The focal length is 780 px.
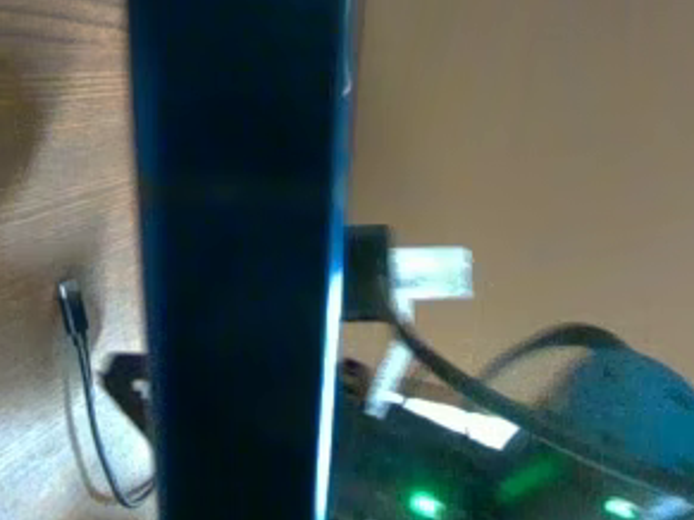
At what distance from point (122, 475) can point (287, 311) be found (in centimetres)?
40.3

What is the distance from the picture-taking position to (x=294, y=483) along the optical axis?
51 millimetres

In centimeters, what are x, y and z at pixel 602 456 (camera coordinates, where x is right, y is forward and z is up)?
(8.1, 26.0, -6.3)

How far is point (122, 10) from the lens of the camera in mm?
350

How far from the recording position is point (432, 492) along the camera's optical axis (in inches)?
12.03

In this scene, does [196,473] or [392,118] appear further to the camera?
[392,118]

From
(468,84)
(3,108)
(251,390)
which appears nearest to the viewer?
(251,390)

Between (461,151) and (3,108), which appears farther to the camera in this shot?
(461,151)

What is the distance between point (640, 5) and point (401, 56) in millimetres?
235

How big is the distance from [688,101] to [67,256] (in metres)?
0.675

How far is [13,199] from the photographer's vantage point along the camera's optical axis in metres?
0.286

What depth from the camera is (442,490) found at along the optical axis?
0.307 meters

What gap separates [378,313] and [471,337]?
61.2 centimetres

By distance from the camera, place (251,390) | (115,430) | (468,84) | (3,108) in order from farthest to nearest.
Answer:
1. (468,84)
2. (115,430)
3. (3,108)
4. (251,390)

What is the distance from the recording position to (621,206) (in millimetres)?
846

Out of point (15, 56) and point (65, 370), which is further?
point (65, 370)

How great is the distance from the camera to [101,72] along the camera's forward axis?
1.115ft

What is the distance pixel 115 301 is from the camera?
38.1 cm

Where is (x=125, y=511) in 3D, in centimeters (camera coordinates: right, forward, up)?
(-12.6, 42.5, -14.3)

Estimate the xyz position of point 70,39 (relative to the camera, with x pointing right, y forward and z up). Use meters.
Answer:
(-0.115, 0.311, 0.092)

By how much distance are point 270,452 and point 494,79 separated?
2.723 feet

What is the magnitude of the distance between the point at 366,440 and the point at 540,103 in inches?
24.10

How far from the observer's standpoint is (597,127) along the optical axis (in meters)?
0.829
